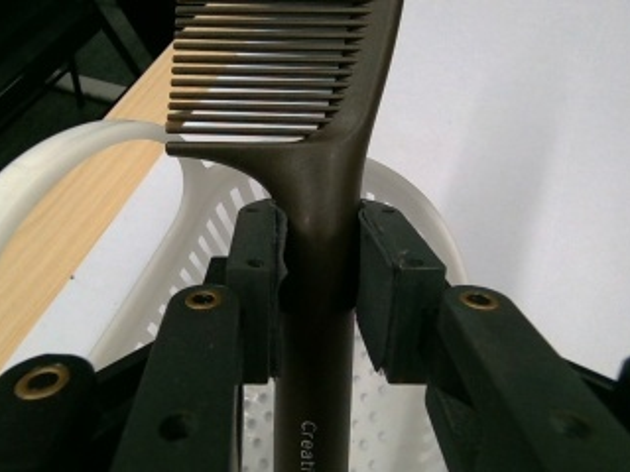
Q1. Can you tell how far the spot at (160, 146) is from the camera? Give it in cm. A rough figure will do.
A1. roughly 30 cm

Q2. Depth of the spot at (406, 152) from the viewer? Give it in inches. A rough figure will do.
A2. roughly 10 in

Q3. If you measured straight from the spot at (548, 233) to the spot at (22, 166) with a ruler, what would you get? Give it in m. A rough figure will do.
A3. roughly 0.22 m

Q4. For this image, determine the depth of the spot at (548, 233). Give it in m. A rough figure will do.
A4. roughly 0.22 m

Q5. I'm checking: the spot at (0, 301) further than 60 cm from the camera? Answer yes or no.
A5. no

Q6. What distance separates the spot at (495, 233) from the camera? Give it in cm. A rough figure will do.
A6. roughly 22 cm

